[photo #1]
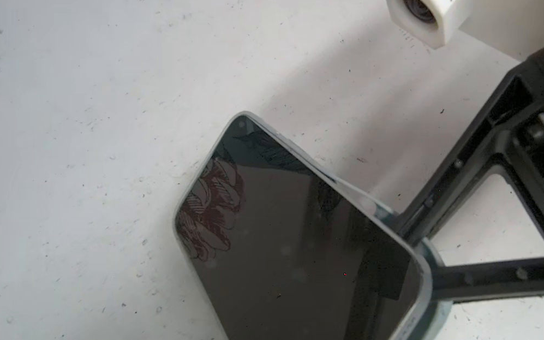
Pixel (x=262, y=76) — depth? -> 13.5 in.
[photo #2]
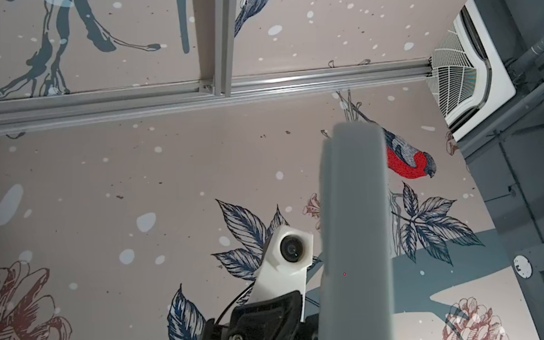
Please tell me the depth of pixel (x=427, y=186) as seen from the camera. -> 30.9 in.
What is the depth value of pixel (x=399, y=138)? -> 32.8 in.
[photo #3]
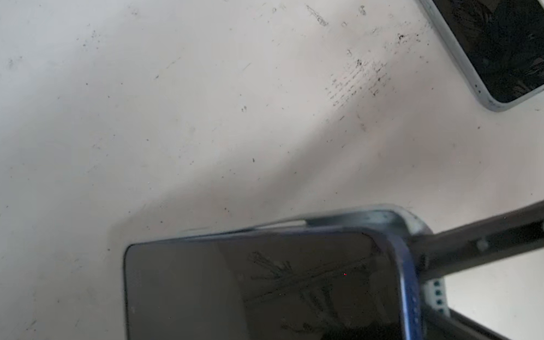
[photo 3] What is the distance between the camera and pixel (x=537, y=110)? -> 8.9 in.
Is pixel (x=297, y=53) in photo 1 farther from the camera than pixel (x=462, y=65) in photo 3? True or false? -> True.
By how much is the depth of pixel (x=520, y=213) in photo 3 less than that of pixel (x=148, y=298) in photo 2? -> 23.0 in.
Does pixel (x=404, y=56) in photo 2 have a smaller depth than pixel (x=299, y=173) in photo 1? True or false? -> False.
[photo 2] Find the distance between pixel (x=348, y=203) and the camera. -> 2.7 in.
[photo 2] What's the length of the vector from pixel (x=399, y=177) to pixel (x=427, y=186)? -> 2.7 in.
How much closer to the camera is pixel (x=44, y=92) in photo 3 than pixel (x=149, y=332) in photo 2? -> 14.1 in.
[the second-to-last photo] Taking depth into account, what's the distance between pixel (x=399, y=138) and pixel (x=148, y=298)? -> 23.4 in.
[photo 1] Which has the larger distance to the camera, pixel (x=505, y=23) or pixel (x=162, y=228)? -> Pixel (x=162, y=228).
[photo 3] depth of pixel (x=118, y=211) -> 9.9 in.
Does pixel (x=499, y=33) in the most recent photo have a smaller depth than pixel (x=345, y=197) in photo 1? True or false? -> False.
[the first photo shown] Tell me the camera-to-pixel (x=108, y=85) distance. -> 14.6 in.
